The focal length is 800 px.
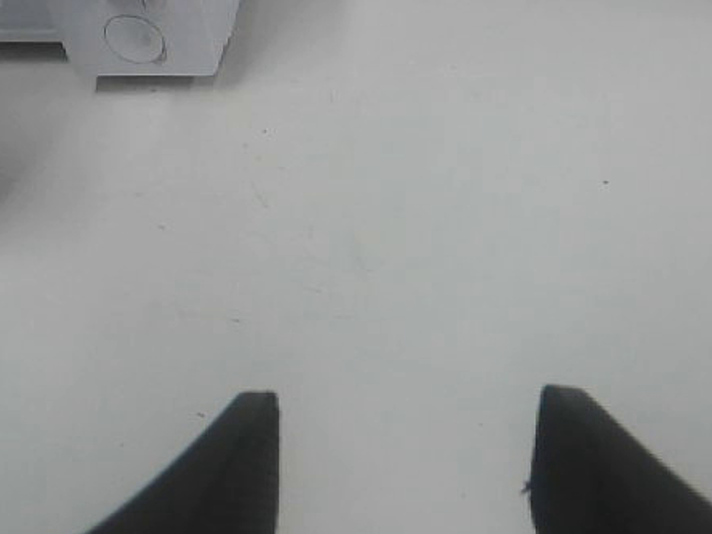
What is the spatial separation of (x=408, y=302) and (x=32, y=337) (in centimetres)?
19.6

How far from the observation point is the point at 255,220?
0.47m

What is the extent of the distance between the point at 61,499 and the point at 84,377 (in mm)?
62

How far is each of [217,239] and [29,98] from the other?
18.7 cm

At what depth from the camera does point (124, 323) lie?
43.5cm

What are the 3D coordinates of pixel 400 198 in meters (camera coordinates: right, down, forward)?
(0.026, -0.041, 0.478)

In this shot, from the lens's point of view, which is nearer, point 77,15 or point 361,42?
point 77,15

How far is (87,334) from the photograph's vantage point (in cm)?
43.2

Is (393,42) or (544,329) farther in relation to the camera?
(393,42)

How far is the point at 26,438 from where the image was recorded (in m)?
0.40

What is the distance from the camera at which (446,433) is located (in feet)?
1.26

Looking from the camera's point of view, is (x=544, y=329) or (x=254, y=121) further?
(x=254, y=121)

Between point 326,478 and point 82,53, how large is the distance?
31.4 centimetres

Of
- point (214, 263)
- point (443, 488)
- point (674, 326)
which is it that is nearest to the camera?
point (443, 488)

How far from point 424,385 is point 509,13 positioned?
1.039 ft

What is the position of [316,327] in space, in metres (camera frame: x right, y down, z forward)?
(-0.021, 0.032, 0.425)

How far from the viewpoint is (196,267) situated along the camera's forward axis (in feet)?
1.49

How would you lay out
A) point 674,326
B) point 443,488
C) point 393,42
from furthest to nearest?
1. point 393,42
2. point 674,326
3. point 443,488

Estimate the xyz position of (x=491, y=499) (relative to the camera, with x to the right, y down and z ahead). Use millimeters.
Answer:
(61, 105, 364)

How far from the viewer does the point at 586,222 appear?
459 mm

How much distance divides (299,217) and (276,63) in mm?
145

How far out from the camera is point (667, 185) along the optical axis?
1.551ft

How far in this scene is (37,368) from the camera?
0.42 metres
